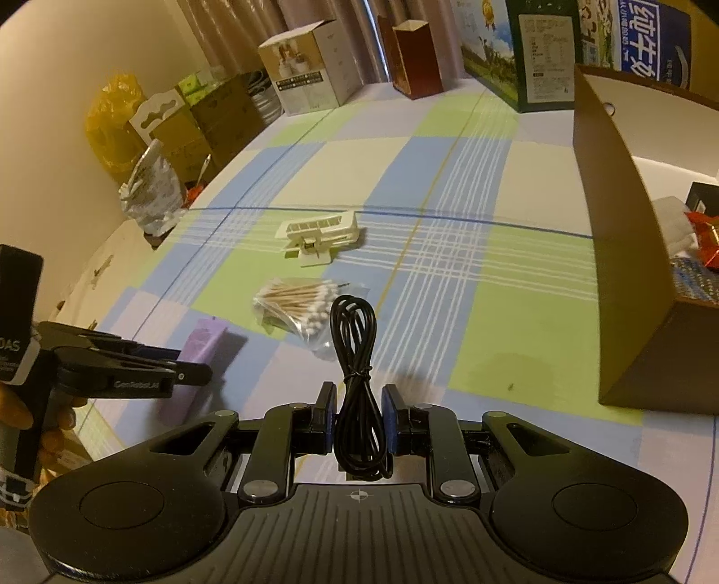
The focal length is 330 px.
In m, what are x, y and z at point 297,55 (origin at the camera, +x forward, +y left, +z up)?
(0.501, 0.116, 0.489)

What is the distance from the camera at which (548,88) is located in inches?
14.42

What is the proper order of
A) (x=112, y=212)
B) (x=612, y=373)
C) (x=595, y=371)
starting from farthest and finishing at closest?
(x=112, y=212), (x=595, y=371), (x=612, y=373)

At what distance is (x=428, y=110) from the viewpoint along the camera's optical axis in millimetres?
481

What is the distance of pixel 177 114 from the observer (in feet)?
3.117

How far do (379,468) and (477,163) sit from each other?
365mm

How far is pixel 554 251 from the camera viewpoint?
25.8cm

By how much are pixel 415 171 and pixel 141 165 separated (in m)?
1.055

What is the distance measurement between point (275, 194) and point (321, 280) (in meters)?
0.207

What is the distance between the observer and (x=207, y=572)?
3.4cm

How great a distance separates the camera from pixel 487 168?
34.9cm

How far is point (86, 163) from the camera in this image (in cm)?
112.3

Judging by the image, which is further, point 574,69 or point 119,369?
point 574,69

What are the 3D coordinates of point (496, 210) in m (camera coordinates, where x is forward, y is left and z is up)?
(0.307, -0.138, 0.101)

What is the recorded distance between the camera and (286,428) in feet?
0.267

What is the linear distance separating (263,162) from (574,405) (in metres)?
0.559

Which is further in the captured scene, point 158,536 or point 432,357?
point 432,357

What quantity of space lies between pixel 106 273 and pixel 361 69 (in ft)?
4.731

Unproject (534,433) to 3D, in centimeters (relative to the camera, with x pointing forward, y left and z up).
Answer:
(7.4, -4.5, -3.1)

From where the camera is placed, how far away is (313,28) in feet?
1.505

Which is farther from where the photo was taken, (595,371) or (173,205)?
(173,205)

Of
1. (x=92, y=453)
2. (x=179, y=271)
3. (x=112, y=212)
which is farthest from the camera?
(x=112, y=212)

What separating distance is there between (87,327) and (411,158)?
1.259 m
